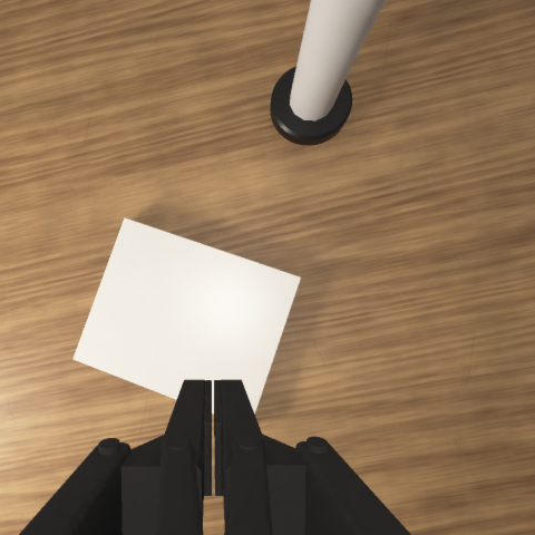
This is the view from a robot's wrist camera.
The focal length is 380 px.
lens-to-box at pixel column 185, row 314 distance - 416 millimetres
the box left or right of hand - left
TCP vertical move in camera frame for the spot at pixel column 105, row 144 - up
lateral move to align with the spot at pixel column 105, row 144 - 130 millimetres to the left
